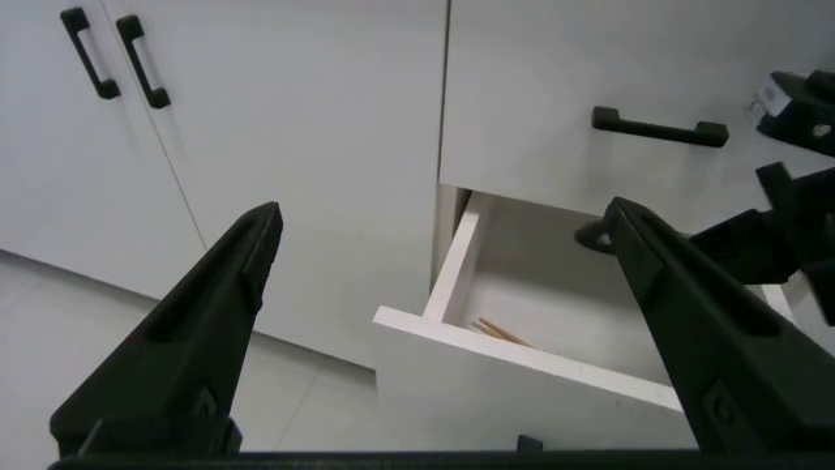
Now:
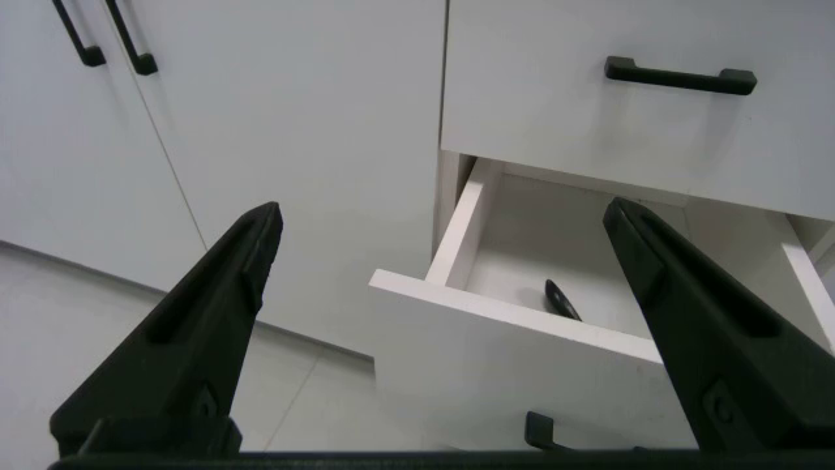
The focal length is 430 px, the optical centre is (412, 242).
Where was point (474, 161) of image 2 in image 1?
[469, 193]
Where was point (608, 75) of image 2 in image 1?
[594, 124]
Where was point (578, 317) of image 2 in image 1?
[567, 343]
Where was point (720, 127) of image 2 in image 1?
[698, 172]
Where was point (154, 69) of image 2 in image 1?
[167, 103]
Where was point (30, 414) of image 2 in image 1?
[41, 423]
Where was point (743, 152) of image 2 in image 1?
[718, 195]
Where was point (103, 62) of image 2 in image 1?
[118, 94]
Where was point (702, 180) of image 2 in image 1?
[682, 219]
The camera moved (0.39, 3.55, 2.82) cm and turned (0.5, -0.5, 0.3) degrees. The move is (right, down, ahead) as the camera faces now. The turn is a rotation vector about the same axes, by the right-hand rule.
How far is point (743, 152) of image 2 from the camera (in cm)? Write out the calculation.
Same point in image 1: (718, 195)
Lens distortion: small
Without the rotation = (718, 195) rotated by (-0.5, 0.5, -0.3) degrees = (723, 197)
Disparity in y = 197 - 152 = 45 px
Pixels from centre = 197 - 242 = -45 px
Depth = (focal length · move down - pixels from centre · move ahead) / disparity = (430 · 3.55 - (-45) · 2.82) / 45 = (1526.5 - (-126.9)) / 45 = 1653.4 / 45 = 36.7 cm
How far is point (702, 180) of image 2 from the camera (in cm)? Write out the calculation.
Same point in image 1: (682, 219)
Lens distortion: small
Without the rotation = (682, 219) rotated by (-0.5, 0.5, -0.3) degrees = (687, 221)
Disparity in y = 221 - 180 = 41 px
Pixels from centre = 221 - 242 = -21 px
Depth = (focal length · move down - pixels from centre · move ahead) / disparity = (430 · 3.55 - (-21) · 2.82) / 41 = (1526.5 - (-59.22)) / 41 = 1585.72 / 41 = 38.7 cm
